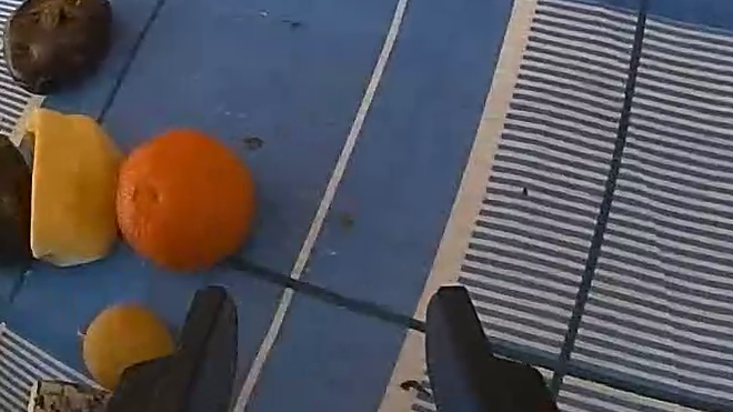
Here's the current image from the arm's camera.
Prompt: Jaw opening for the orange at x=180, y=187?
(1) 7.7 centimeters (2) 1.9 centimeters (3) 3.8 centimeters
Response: 3

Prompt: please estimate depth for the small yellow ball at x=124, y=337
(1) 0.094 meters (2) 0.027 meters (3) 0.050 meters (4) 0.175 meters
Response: 4

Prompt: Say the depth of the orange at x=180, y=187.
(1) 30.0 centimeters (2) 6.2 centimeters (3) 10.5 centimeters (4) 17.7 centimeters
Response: 4

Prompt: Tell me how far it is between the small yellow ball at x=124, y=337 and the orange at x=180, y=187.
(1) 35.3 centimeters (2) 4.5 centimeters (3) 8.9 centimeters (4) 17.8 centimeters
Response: 2

